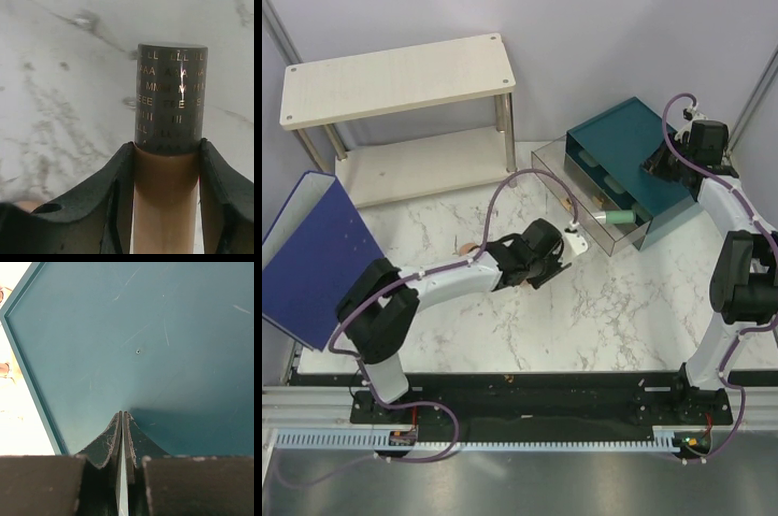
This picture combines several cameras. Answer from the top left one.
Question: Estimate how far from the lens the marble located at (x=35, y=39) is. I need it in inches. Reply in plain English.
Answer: The distance from the camera to the marble located at (x=35, y=39) is 8.9 inches.

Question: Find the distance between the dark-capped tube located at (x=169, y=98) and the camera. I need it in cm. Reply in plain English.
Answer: The z-distance from the camera to the dark-capped tube located at (x=169, y=98) is 12.6 centimetres.

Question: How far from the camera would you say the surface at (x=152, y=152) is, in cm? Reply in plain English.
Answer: The distance between the lens and the surface at (x=152, y=152) is 13.2 centimetres.

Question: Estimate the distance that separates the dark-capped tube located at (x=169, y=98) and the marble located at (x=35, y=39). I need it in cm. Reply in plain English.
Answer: The distance separating the dark-capped tube located at (x=169, y=98) and the marble located at (x=35, y=39) is roughly 14.0 centimetres.

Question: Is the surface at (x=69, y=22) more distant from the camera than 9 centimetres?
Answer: Yes.

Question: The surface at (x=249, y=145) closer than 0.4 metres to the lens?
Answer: Yes.

